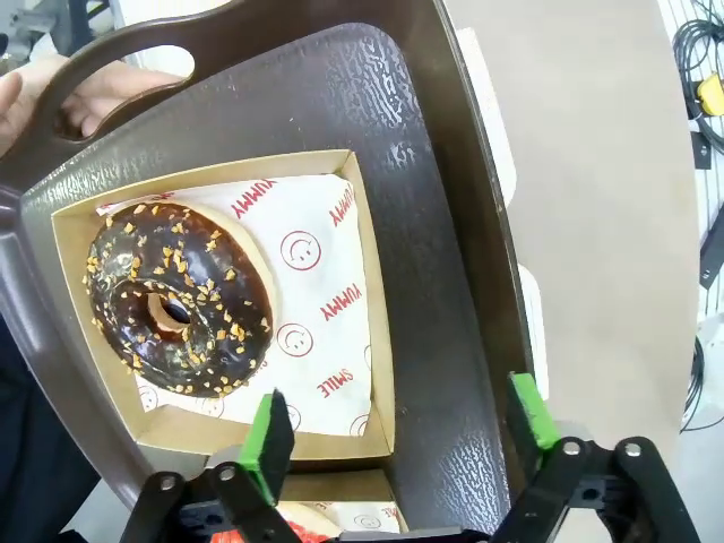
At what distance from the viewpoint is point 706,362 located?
550mm

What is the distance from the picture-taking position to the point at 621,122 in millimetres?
350

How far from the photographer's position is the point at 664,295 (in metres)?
0.407

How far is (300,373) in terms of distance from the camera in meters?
0.174

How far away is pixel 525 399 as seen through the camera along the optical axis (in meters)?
0.120

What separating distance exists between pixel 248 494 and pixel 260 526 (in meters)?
0.011

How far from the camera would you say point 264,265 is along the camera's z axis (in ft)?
0.518

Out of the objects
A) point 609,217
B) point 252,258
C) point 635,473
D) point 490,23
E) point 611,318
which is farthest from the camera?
point 611,318

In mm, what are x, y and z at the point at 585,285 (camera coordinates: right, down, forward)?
(249, 10, 409)

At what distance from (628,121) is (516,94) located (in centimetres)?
13.4

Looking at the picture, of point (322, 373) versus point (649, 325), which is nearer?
point (322, 373)

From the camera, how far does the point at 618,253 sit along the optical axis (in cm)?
39.5

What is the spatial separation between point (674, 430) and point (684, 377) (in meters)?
0.106

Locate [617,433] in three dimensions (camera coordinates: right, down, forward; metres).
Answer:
(0.367, 0.225, 0.476)

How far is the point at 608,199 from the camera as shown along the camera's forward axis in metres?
0.377

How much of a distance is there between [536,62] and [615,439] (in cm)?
50.7

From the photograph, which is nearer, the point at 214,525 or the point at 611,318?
the point at 214,525
